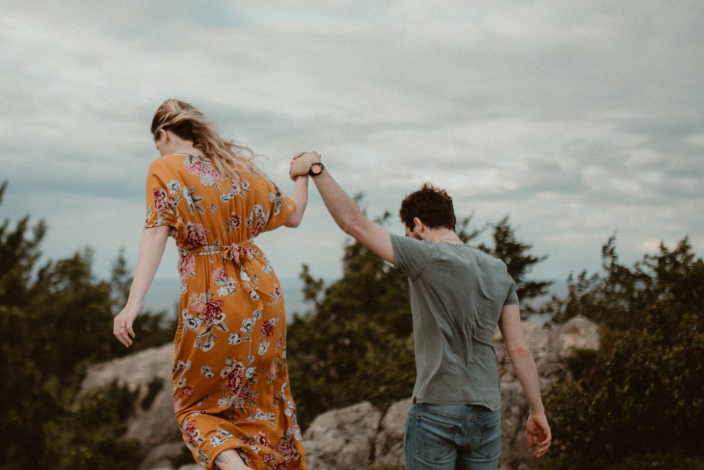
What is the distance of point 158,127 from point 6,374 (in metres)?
15.5

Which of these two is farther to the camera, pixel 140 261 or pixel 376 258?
pixel 376 258

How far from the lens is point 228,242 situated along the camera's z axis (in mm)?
4049

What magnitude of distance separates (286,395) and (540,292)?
12.6 meters

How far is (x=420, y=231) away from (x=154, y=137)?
5.34 feet

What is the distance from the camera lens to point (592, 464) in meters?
6.86

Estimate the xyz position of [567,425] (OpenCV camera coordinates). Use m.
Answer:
(2.08, 1.85, 7.21)

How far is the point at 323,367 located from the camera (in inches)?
559

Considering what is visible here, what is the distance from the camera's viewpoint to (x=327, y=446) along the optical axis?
31.0ft

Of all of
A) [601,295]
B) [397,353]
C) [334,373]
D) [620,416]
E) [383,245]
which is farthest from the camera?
[601,295]

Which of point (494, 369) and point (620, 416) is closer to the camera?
point (494, 369)

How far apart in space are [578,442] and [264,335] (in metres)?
4.29

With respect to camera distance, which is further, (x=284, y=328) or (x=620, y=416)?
(x=620, y=416)

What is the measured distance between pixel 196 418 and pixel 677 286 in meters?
8.90

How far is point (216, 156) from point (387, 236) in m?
1.18

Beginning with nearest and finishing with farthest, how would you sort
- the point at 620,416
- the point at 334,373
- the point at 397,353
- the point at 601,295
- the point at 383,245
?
the point at 383,245 → the point at 620,416 → the point at 397,353 → the point at 334,373 → the point at 601,295

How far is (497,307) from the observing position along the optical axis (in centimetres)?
383

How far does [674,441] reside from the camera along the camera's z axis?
7.06 meters

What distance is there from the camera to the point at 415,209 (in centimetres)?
398

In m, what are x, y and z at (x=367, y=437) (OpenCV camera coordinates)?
(0.20, 2.70, 9.66)

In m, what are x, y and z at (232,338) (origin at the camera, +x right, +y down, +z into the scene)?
(-0.65, 0.56, 3.91)

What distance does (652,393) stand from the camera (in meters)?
7.08

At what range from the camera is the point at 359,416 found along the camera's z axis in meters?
10.1
